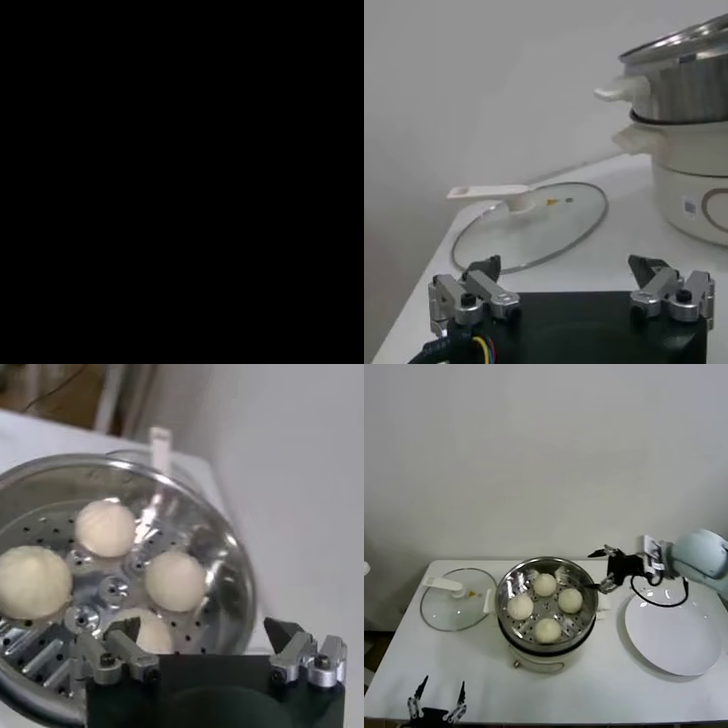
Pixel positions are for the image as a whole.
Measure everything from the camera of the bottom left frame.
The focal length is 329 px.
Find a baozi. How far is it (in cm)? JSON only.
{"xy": [29, 581], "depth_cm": 30.2}
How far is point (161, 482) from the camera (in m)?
0.429
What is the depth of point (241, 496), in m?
0.773
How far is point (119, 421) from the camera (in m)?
1.735
